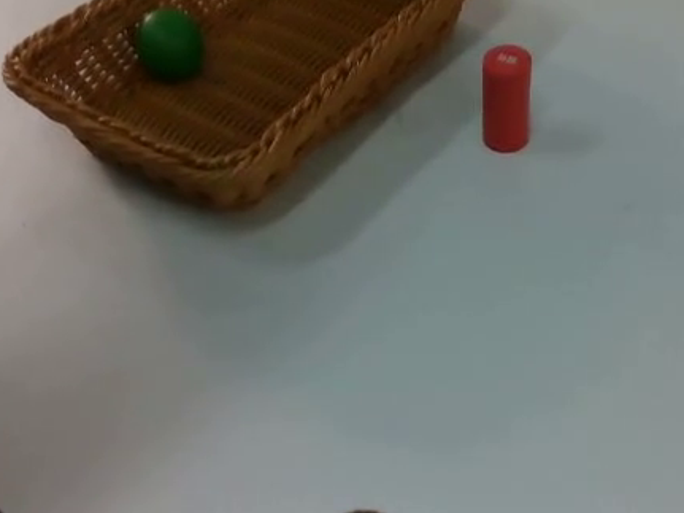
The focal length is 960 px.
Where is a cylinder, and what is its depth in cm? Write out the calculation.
Position in the image: (507, 99)
Endpoints: (507, 45), (507, 153)
Apparent size = 153 - 45 = 108 px
Real size ≈ 6.7 cm
Depth = focal length × real size / apparent size = 960 × 6.7 / 108 = 59.6 cm
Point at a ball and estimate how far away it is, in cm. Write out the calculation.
Position in the image: (170, 43)
Endpoints: (169, 8), (169, 83)
Apparent size = 83 - 8 = 75 px
Real size ≈ 4.7 cm
Depth = focal length × real size / apparent size = 960 × 4.7 / 75 = 60.2 cm
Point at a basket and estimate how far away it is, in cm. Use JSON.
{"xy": [246, 172], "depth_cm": 52.7}
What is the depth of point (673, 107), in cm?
63.5
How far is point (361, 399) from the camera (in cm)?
49.0
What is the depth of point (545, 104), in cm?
64.4
